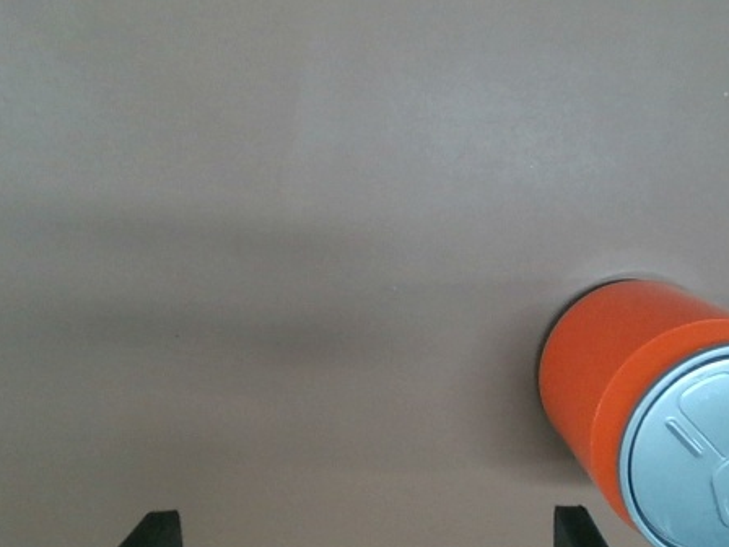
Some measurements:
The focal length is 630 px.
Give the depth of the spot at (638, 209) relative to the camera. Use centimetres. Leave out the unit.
57.1
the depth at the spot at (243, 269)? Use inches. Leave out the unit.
23.6
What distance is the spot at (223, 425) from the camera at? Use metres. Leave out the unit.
0.625
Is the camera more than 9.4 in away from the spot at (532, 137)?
Yes.
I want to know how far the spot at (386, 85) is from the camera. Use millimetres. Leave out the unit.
565
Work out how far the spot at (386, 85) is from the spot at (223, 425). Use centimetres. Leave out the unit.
35.9
